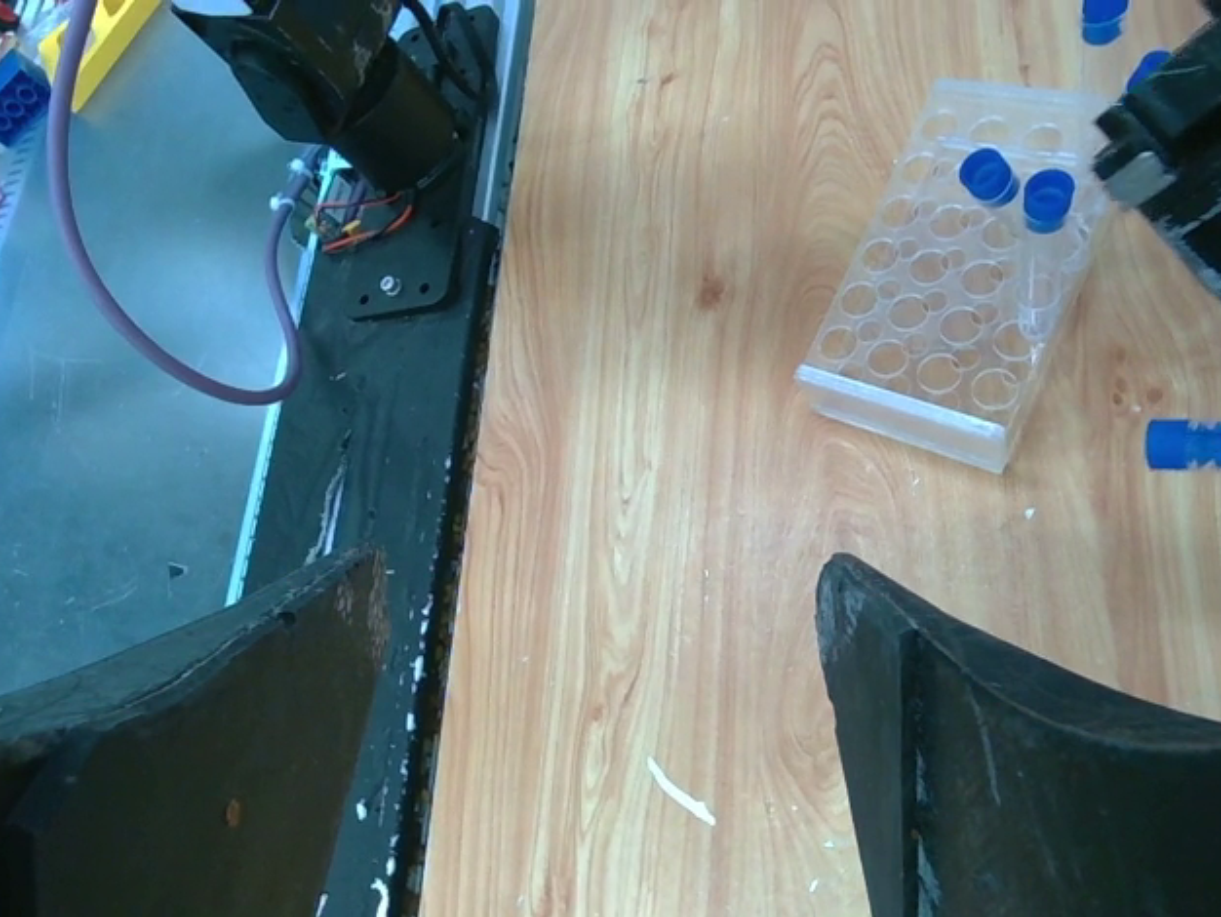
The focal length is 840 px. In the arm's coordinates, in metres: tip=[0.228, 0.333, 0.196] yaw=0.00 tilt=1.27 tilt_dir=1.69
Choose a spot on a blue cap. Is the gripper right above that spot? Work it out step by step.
Blue cap: pixel (1190, 443)
Going straight down, the gripper lands at: (797, 682)
Error right in the picture ≈ 0.114 m
Error up in the picture ≈ 0.038 m
Picture right, in the arm's axes = (cos(yaw), sin(yaw)) = (cos(0.00), sin(0.00)) = (1.000, 0.000)
Picture up, in the arm's axes = (-sin(yaw), cos(yaw)) = (0.000, 1.000)
Move = error right * picture right + error up * picture up = 0.114 * (1.000, 0.000) + 0.038 * (0.000, 1.000) = (0.114, 0.038) m
Target = tip + move = (0.228, 0.333) + (0.114, 0.038) = (0.342, 0.371) m
Distance to move = sqrt(0.114^2 + 0.038^2) = 0.120 m
Lined up (within 0.02 m)? 0.120 >= 0.02, so no
